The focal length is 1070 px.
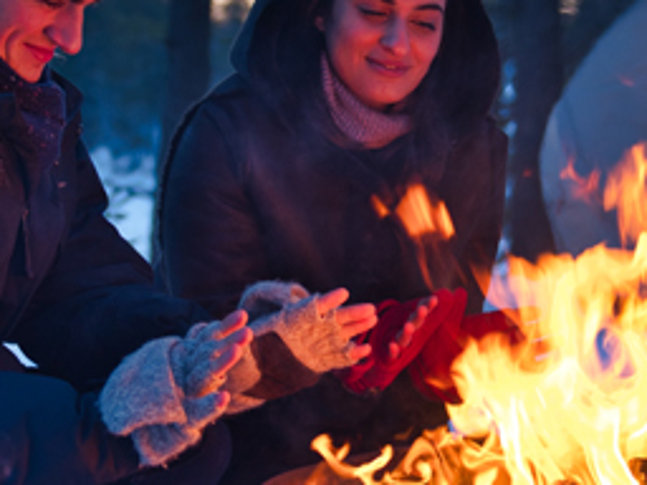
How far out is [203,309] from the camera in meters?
2.60

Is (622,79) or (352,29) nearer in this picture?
(352,29)

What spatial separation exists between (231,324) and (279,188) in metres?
1.14

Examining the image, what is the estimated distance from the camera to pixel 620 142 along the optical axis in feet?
18.9

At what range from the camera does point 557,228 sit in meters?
6.34

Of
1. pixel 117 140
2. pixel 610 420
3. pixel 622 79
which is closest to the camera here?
pixel 610 420

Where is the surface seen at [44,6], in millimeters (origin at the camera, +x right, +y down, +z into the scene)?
(-547, -464, 2150)

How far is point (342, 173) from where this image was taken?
3.07 m

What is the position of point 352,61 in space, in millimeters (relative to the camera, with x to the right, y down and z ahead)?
(83, -503, 3000)

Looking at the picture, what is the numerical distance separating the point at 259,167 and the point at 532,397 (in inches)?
40.3

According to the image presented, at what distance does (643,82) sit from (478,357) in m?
3.62

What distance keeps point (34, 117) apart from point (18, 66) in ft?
0.36

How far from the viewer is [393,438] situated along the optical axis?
3072 mm

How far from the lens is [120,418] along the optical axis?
1822 mm

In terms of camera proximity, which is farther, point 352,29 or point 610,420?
point 352,29

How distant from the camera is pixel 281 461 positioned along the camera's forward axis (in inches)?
114

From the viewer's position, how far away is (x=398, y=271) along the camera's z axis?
314 centimetres

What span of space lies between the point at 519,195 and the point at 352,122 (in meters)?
4.84

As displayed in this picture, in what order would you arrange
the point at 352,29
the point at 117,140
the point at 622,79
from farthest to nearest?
the point at 117,140 → the point at 622,79 → the point at 352,29

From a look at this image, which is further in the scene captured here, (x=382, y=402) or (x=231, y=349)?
(x=382, y=402)

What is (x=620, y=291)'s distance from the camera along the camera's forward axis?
240 inches

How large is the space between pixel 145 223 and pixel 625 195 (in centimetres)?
1096

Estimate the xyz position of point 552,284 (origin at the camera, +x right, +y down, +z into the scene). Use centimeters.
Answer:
(61, 11, 283)
